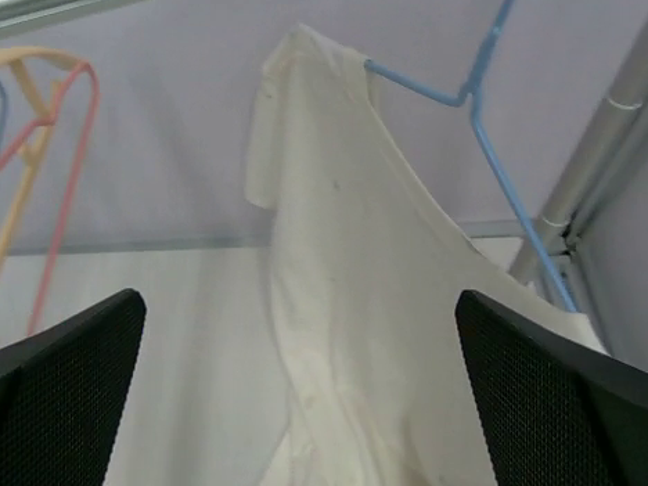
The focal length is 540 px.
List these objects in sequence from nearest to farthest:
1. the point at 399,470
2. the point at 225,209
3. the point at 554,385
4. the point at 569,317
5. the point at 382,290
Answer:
the point at 554,385 < the point at 569,317 < the point at 382,290 < the point at 399,470 < the point at 225,209

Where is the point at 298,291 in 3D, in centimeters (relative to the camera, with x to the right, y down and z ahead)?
(-2.8, 5.2, 58.5)

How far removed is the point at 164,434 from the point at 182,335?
11.8cm

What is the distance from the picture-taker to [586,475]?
0.084 metres

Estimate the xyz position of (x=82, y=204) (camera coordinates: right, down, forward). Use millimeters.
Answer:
(-305, -49, 669)

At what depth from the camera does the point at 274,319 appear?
2.057 ft

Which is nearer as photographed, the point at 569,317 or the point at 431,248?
the point at 569,317

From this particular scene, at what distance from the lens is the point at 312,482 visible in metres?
0.576

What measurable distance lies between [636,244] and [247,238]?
18.95 inches

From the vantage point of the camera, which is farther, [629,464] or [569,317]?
[569,317]

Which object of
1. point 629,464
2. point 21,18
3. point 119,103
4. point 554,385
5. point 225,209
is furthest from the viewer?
point 225,209

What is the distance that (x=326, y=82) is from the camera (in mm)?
381

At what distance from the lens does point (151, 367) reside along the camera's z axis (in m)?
0.647

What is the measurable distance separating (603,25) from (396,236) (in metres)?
0.315

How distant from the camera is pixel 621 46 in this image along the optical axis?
523 mm

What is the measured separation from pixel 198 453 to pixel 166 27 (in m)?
0.441

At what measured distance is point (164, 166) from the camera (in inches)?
24.45

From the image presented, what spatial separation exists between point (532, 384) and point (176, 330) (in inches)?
24.26

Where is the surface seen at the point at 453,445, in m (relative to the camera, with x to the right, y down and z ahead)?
(0.101, 0.159, 0.432)

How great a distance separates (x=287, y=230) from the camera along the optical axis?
1.770ft

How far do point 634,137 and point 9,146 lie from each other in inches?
27.16

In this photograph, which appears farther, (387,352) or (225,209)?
(225,209)

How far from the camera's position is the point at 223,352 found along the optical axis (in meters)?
0.657
